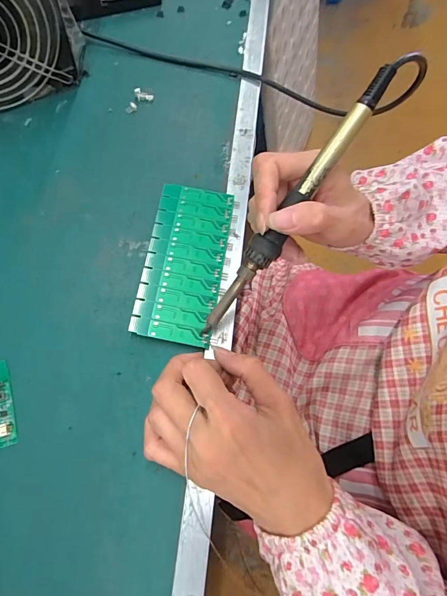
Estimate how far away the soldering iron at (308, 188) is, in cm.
24.5
